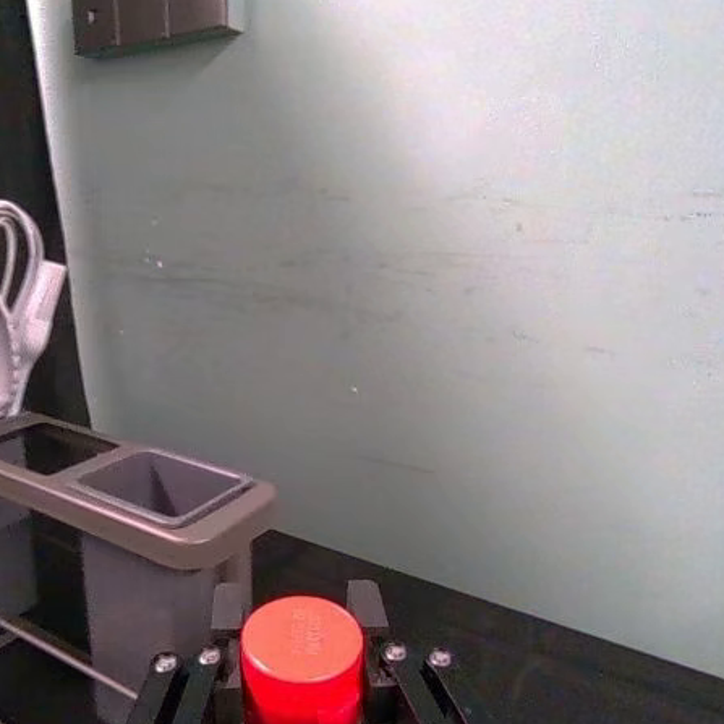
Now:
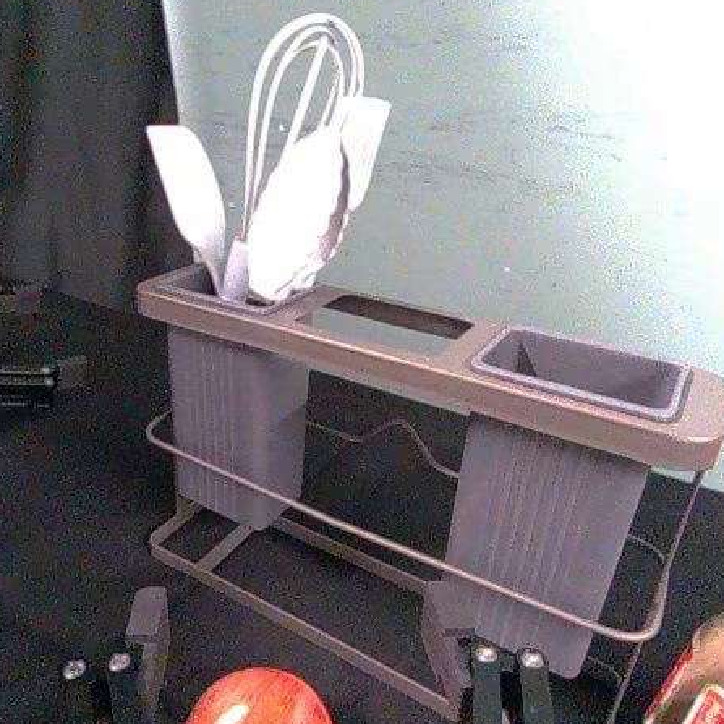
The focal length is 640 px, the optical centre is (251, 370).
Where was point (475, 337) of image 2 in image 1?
[104, 458]
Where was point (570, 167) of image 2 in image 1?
[394, 299]
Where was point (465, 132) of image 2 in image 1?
[307, 268]
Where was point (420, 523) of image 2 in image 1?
hidden
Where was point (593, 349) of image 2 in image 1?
[194, 467]
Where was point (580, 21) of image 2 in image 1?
[385, 178]
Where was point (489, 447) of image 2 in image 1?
[93, 555]
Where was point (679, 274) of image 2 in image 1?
[495, 393]
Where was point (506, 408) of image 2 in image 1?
[79, 519]
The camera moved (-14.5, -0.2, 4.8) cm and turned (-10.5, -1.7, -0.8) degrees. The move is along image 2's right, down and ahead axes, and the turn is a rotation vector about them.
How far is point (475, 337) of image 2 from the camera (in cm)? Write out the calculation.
Same point in image 1: (104, 458)
Lens distortion: small
Without the rotation = (104, 458) rotated by (10.5, 1.7, 0.8) degrees = (125, 338)
Parallax in x = 125 - 475 = -350 px
Pixels from centre = 125 - 251 = -126 px
Depth = (focal length * move right - pixels from centre * move ahead) / parallax = (640 * (-14.5) - (-126) * 4.8) / (-350) = (-9280 - (-604.8)) / (-350) = -8675.2 / (-350) = 24.8 cm
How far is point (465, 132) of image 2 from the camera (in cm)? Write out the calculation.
Same point in image 1: (307, 268)
Lens distortion: small
Without the rotation = (307, 268) rotated by (10.5, 1.7, 0.8) degrees = (332, 143)
Parallax in x = 332 - 465 = -133 px
Pixels from centre = 332 - 251 = 81 px
Depth = (focal length * move right - pixels from centre * move ahead) / parallax = (640 * (-14.5) - 81 * 4.8) / (-133) = (-9280 - 388.8) / (-133) = -9668.8 / (-133) = 72.7 cm
